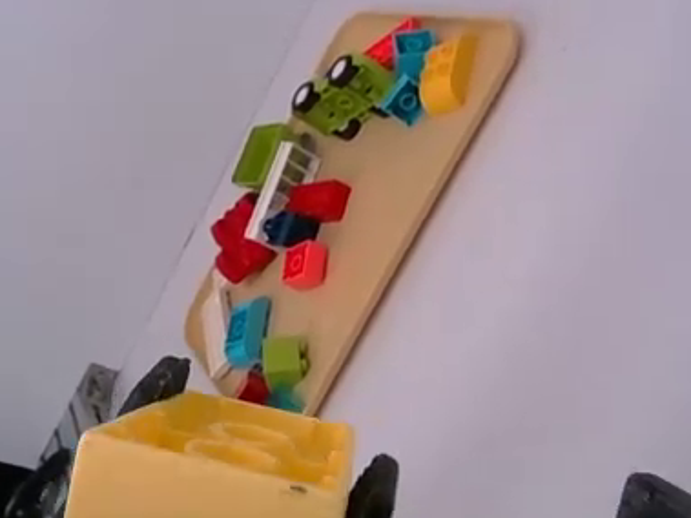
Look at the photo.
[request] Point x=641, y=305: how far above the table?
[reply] approx. 0.0 cm
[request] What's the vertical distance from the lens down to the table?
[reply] approx. 33.3 cm
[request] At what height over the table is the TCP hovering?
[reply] approx. 27.4 cm
